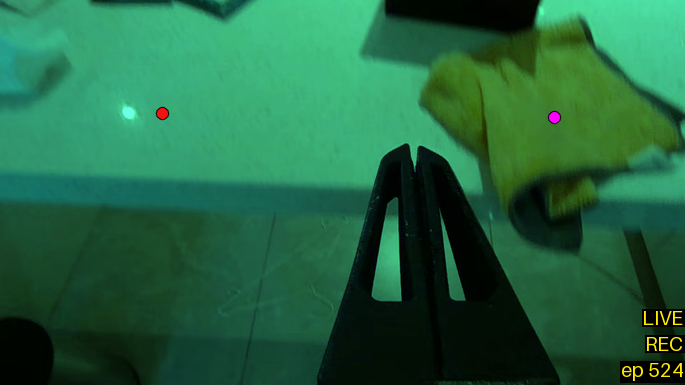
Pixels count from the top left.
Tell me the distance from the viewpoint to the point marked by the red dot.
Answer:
13 in.
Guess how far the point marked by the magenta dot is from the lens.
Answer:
12 in.
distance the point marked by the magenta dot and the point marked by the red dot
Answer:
11 in.
